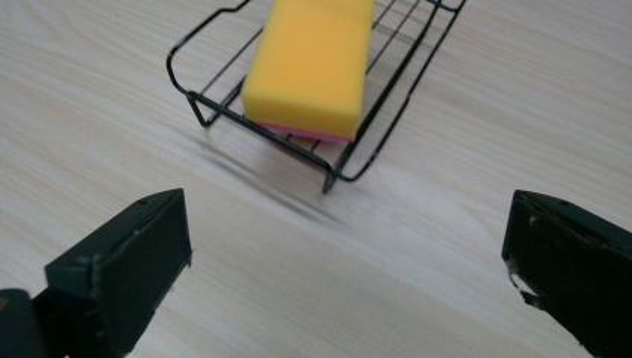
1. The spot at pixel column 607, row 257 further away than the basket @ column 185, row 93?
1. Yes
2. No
2.
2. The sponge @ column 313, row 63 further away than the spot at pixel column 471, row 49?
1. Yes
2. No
2.
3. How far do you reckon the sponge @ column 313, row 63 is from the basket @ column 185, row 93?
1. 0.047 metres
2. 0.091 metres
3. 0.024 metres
2.
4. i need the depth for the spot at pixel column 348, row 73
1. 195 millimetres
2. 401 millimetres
1.
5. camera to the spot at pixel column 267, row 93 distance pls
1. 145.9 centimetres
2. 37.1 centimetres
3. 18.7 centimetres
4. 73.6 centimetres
3.
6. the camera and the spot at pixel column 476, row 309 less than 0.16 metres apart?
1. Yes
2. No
2.
